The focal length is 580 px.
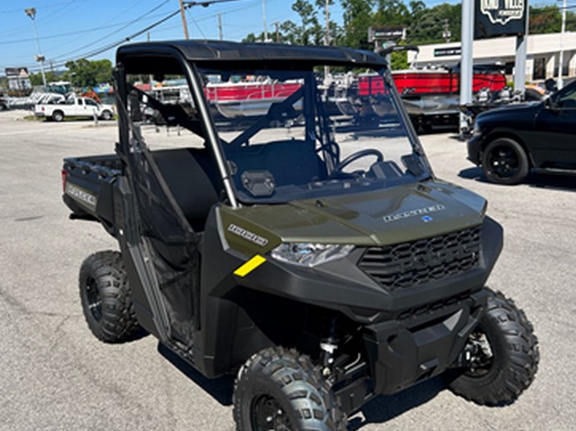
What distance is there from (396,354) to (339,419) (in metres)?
0.39

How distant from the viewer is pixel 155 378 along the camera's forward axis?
4094 millimetres

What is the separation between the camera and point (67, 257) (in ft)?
23.5

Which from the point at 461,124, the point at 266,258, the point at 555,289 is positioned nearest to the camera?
the point at 266,258

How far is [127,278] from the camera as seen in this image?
4.34 metres

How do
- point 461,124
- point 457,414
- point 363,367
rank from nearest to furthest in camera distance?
point 363,367
point 457,414
point 461,124

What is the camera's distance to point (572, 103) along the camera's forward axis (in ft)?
31.0

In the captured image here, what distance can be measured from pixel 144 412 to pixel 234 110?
6.57 ft

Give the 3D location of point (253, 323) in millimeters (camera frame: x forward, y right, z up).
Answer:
(3140, -187, -584)

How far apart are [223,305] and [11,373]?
2.29 meters

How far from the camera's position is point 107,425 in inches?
140

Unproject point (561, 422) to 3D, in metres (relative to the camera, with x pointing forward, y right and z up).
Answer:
(3.51, 1.63, -1.23)

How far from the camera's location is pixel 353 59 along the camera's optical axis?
11.7 feet

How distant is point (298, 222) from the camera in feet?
8.88

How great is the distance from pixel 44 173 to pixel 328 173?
13.0 meters

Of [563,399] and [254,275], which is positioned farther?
[563,399]

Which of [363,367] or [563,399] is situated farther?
[563,399]

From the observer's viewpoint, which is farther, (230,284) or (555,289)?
(555,289)

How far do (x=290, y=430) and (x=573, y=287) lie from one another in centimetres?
394

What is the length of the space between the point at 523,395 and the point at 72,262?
5203mm

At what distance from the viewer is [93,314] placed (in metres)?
4.79

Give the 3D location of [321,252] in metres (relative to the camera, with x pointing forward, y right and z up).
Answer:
(2.58, 0.15, -0.16)

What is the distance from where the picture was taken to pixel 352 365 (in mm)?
3055
